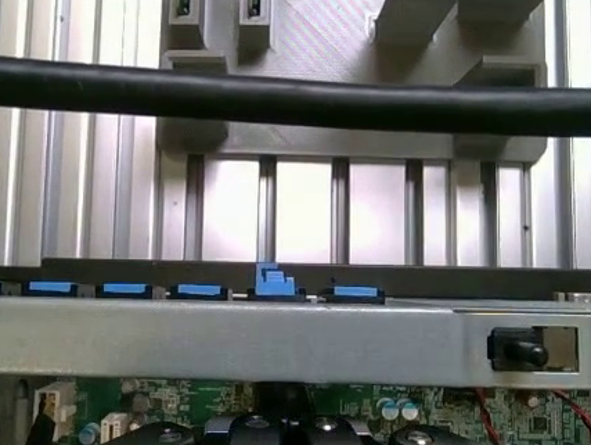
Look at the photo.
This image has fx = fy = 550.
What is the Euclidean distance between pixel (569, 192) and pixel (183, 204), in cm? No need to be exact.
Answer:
21 centimetres
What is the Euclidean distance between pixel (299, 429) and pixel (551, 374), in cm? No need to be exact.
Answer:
6 centimetres
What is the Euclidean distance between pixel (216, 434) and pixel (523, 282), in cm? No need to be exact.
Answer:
21 centimetres
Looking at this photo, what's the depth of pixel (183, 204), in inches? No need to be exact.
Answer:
11 inches
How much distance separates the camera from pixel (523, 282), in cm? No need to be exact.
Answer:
28 centimetres
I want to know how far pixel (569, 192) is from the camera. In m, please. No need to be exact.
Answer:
0.31 metres
